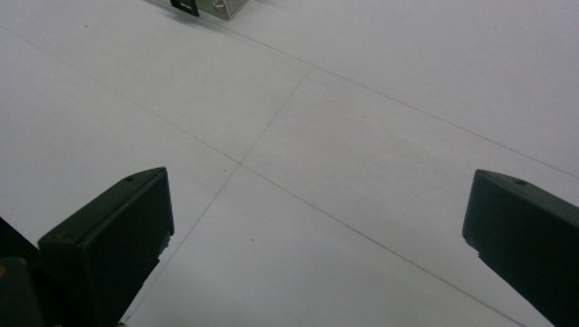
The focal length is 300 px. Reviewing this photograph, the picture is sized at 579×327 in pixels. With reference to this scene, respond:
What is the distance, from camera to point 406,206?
0.176 m

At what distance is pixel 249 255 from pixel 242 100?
108mm

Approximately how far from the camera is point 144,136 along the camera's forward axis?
207 mm

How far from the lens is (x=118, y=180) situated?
0.193 metres

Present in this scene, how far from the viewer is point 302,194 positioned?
183mm

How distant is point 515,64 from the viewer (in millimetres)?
211

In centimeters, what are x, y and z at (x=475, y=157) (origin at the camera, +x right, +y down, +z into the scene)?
(11.7, -0.4, 18.5)

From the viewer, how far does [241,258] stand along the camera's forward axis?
0.170 metres

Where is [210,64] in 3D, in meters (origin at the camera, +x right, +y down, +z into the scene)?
(-0.060, -0.076, 0.228)

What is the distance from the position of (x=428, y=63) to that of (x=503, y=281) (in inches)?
5.86

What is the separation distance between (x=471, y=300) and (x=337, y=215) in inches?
3.20

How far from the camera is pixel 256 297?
0.161 metres

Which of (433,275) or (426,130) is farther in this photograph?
(426,130)

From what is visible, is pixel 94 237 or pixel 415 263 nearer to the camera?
pixel 94 237

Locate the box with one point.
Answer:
(213, 7)

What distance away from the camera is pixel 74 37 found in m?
0.251

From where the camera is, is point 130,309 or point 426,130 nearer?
point 130,309

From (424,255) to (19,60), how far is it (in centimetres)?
33.8
